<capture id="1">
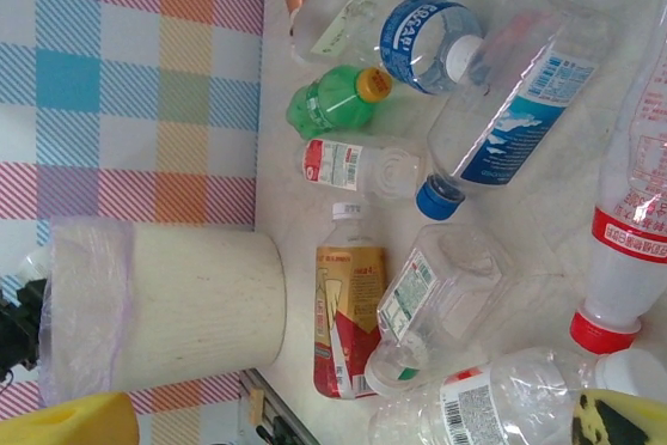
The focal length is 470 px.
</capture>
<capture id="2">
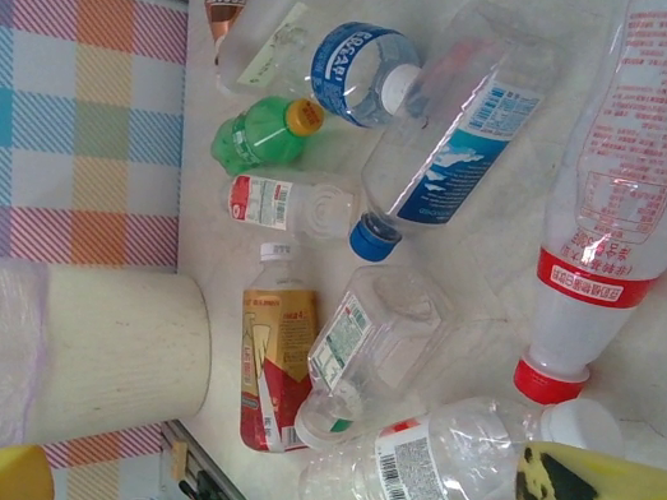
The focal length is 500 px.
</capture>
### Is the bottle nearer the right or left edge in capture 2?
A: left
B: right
B

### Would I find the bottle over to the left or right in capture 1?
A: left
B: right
B

